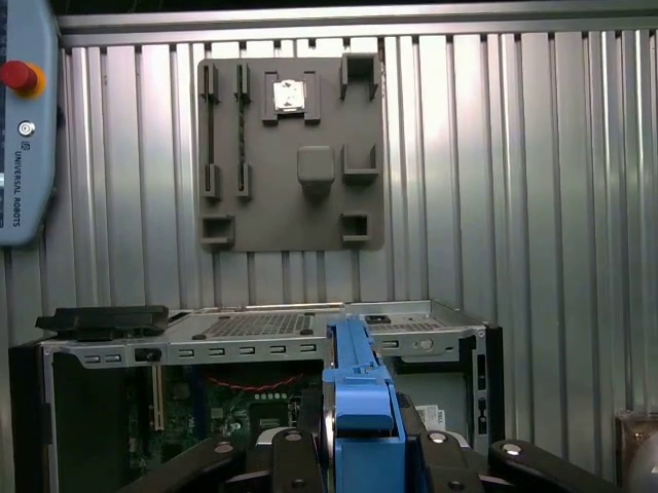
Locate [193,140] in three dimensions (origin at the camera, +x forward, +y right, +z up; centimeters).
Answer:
(45.8, -15.3, 12.6)

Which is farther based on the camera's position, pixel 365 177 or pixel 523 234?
pixel 523 234

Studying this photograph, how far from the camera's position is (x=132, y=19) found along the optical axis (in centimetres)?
45.6

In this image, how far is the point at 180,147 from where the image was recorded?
45.9 cm

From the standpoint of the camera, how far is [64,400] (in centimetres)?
31.2

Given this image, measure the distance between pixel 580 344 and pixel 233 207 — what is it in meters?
0.428

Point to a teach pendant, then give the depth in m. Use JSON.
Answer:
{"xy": [26, 123], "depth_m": 0.420}

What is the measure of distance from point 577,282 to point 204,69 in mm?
482

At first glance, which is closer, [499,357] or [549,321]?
[499,357]

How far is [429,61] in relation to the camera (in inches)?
18.27

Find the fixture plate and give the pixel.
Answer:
(293, 154)

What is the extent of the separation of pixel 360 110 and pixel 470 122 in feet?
0.420

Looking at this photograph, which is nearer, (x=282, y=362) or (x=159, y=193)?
(x=282, y=362)

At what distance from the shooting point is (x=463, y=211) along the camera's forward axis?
0.465m

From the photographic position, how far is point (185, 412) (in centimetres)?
44.9

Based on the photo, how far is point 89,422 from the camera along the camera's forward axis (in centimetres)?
35.6

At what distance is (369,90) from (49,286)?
42.4 cm

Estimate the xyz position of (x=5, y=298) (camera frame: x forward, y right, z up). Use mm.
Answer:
(458, -369, -53)

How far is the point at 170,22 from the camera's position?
1.499 ft
